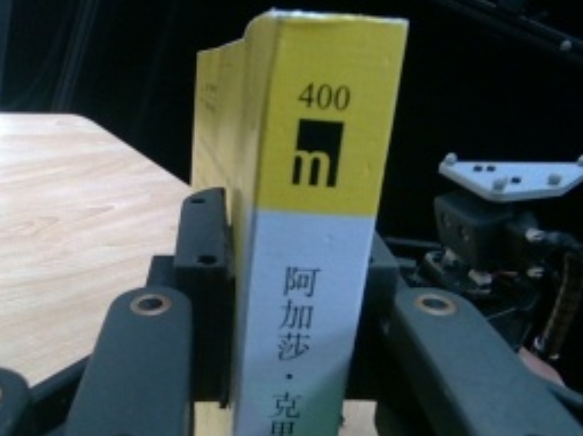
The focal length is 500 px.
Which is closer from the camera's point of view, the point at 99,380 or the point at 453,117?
the point at 99,380

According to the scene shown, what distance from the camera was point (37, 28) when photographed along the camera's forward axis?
1.591 meters

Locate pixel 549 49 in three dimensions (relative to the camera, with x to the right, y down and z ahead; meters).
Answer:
(0.521, -0.344, 1.089)

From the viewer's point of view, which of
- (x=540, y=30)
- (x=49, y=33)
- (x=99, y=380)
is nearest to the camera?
(x=99, y=380)

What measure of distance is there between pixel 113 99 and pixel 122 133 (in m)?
0.117

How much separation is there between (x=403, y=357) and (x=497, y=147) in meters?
1.221

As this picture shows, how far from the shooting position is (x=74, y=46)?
4.906ft

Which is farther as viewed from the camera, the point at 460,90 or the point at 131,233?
the point at 460,90

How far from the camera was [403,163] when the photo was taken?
128.7 cm

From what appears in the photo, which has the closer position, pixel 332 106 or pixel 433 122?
pixel 332 106

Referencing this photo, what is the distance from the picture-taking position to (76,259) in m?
0.386

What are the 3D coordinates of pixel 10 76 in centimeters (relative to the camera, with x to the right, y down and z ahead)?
(-99.7, -50.6, 167.1)

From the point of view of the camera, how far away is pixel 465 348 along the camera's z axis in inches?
2.75

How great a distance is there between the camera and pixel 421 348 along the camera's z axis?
70 millimetres

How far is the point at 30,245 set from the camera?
1.223ft

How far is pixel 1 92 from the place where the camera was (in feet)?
5.540

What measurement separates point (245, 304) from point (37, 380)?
0.831ft

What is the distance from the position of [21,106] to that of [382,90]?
1991 millimetres

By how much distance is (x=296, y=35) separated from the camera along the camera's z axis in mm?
66

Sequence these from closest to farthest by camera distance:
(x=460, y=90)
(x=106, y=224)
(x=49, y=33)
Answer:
(x=106, y=224)
(x=460, y=90)
(x=49, y=33)

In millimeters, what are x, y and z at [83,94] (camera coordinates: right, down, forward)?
(-681, -405, 1569)

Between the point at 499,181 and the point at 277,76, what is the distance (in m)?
0.207

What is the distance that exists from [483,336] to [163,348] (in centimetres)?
4.5
